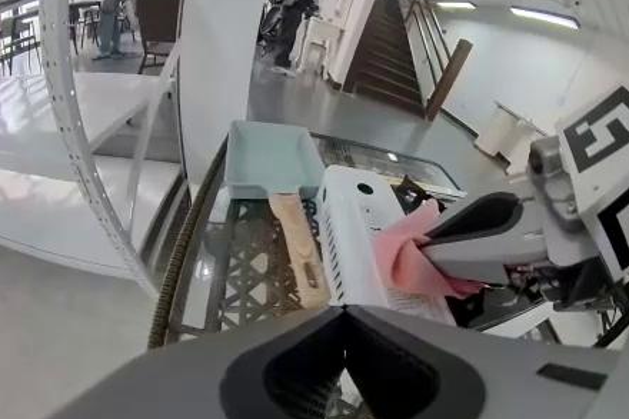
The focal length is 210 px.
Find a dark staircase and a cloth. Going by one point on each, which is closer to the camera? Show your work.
Dark staircase: at (380, 72), depth ≈ 286.5 cm
Cloth: at (406, 270), depth ≈ 16.3 cm
Depths: 16.3 < 286.5
Closer to the camera: cloth
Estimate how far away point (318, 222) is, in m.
0.296
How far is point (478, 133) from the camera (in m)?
3.173
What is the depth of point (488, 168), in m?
2.372
